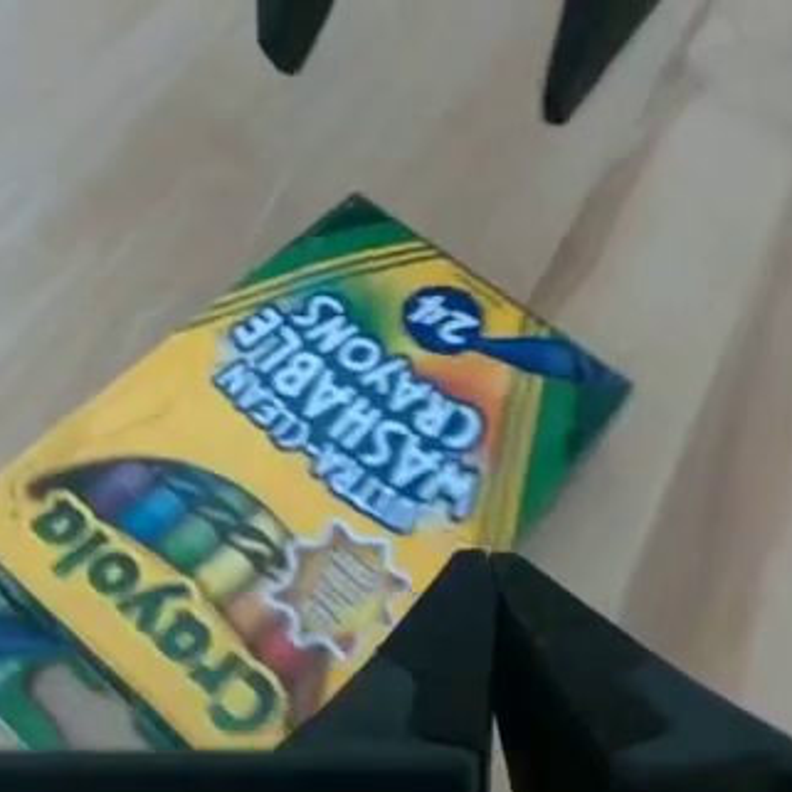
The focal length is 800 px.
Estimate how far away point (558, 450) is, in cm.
15.0
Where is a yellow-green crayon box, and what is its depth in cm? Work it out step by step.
Position in the image: (344, 435)
Edge pixels: (87, 650), (502, 293)
Apparent span = √((502 - 87)² + (650 - 293)²) = 547 px
Physical span ≈ 10.0 cm
Distance from the camera = focal length × physical span / apparent span = 800 × 10.0 / 547 = 14.6 cm
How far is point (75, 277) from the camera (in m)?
0.187
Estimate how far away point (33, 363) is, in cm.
17.5
